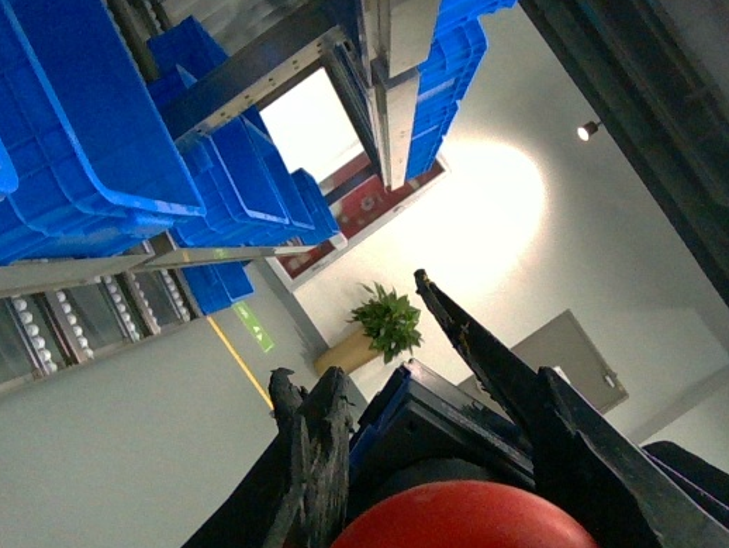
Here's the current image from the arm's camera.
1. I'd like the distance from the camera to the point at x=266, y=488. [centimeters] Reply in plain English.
Around 7.1 cm.
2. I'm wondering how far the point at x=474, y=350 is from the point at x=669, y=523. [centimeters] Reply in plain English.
Close to 3.9 cm.
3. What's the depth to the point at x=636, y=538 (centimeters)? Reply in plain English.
Depth: 6.3 cm.
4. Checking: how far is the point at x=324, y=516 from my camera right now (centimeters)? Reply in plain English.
Its depth is about 8.0 cm.
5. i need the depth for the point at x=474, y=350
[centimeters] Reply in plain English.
Close to 9.6 cm.
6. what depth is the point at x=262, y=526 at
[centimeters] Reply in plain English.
6.5 cm.
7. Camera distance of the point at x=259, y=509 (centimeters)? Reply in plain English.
The point at x=259, y=509 sits about 6.8 cm away.
